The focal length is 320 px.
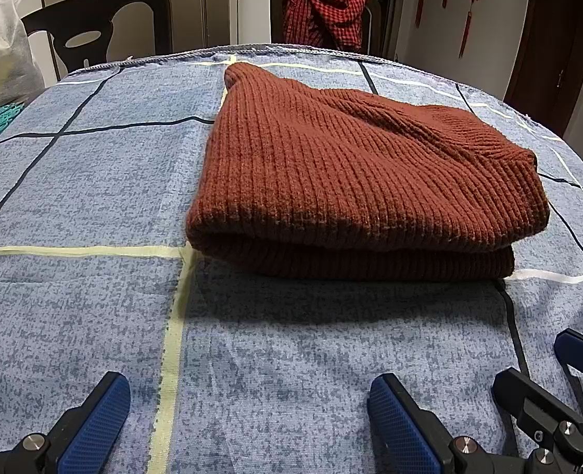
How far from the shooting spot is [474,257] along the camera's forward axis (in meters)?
0.140

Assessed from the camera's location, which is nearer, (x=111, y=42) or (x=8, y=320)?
(x=8, y=320)

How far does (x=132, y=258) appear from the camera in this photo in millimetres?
138

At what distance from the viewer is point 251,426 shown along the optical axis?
93 mm

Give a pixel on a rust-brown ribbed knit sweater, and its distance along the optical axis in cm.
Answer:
(362, 172), 13.3 cm

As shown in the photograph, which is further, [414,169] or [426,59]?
[426,59]

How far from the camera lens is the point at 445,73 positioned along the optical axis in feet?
7.576

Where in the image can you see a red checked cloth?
(325,6)

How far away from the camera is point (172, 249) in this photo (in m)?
0.145

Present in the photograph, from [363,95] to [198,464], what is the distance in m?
0.263

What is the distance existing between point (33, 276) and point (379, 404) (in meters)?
0.170

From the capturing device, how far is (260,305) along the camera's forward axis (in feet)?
0.419

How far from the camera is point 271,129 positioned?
141mm

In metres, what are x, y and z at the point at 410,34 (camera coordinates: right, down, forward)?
(1.298, -2.138, 2.685)

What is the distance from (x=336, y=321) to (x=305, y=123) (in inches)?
4.07

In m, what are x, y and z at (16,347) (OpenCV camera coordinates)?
(-0.120, 0.044, 0.096)

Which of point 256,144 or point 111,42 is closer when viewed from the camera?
point 256,144

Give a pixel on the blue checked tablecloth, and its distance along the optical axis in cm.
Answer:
[54, 323], 10.8 cm

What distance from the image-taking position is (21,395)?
0.082 m
